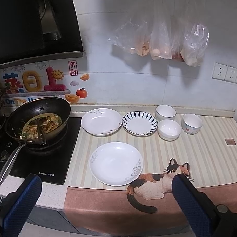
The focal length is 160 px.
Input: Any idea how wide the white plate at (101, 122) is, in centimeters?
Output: Around 21.1 cm, I'd say.
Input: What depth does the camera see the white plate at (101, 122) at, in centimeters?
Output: About 84.0 cm.
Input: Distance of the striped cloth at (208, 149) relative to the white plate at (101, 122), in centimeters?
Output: Around 57.3 cm, point to point.
